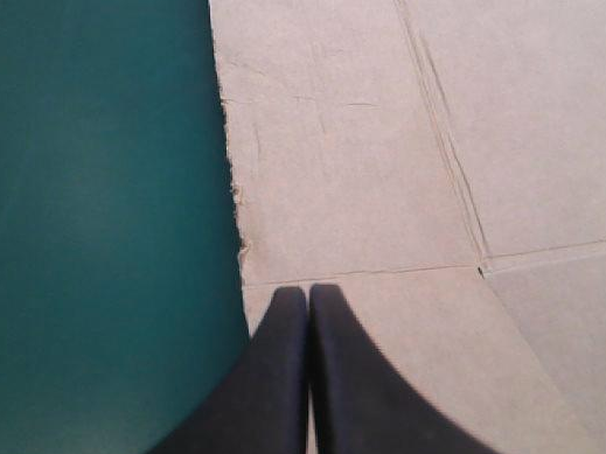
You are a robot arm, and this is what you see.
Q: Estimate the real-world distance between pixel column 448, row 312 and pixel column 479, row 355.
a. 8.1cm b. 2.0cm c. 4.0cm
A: b
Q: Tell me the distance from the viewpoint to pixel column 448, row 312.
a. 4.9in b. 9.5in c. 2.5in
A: b
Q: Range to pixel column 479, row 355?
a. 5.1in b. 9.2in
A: b
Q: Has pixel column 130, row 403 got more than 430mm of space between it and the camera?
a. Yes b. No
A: b
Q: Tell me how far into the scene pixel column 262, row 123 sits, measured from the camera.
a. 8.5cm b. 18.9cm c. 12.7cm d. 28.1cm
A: d
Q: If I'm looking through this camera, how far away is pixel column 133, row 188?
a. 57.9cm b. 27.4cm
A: b
